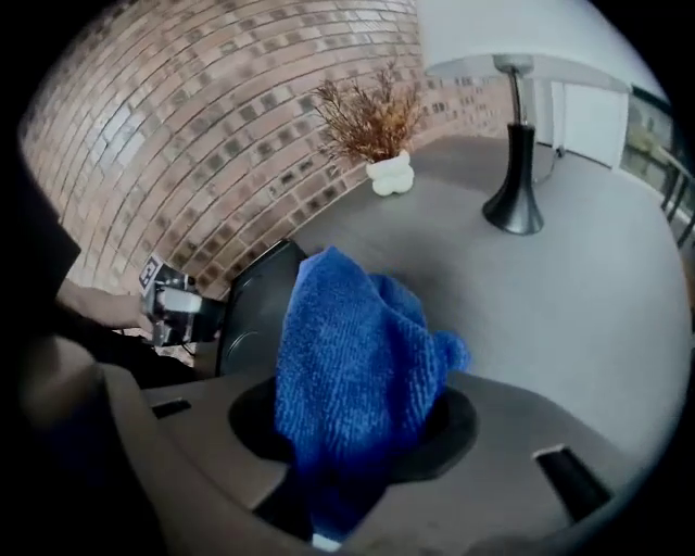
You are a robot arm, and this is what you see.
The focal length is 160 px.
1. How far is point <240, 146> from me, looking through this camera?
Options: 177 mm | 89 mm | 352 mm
352 mm
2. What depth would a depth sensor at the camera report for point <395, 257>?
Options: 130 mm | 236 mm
236 mm
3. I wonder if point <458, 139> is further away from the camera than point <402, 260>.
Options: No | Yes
Yes
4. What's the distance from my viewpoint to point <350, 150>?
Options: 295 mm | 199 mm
295 mm
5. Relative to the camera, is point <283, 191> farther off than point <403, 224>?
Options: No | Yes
Yes
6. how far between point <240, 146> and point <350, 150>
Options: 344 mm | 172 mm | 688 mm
344 mm
